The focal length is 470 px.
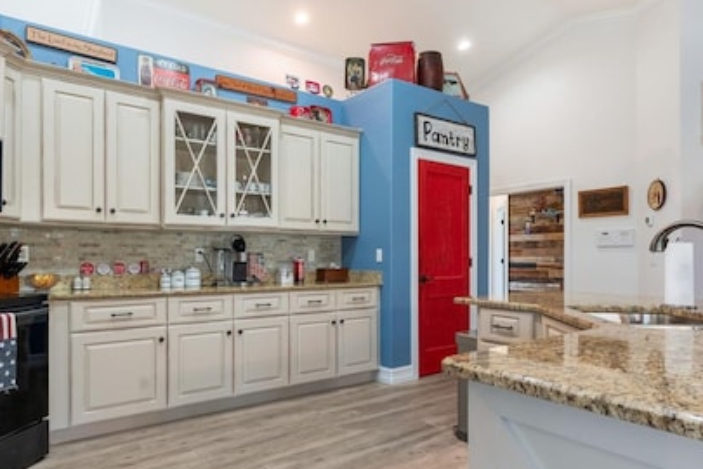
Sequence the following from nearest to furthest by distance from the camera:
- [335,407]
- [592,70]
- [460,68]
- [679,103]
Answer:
1. [335,407]
2. [679,103]
3. [592,70]
4. [460,68]

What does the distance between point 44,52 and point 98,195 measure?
3.55 ft

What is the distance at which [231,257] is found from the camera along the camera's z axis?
13.0ft

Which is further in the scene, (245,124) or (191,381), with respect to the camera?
(245,124)

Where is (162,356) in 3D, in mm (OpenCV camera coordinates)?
(-1265, 820, 3090)

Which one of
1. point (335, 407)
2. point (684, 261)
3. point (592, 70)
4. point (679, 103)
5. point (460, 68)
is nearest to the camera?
point (684, 261)

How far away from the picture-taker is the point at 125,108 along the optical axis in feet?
10.7

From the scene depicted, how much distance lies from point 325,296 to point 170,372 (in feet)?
4.48

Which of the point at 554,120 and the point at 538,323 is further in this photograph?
the point at 554,120

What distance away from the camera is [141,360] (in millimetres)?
3002

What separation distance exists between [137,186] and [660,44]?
5143mm

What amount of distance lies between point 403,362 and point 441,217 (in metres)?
1.42

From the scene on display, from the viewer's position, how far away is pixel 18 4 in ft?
15.1

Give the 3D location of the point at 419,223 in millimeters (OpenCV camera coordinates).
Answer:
(622, -97, 4409)

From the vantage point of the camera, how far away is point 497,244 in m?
6.99

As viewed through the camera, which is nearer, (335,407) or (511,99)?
(335,407)

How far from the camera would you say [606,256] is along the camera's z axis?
17.4 ft

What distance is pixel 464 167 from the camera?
4.83 metres

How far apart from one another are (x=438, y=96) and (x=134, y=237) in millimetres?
3022

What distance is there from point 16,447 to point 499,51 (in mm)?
6465

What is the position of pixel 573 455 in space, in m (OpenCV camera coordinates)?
(0.42, 0.42, 0.89)

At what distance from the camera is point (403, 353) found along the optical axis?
425cm

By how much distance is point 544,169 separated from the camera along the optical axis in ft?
19.9
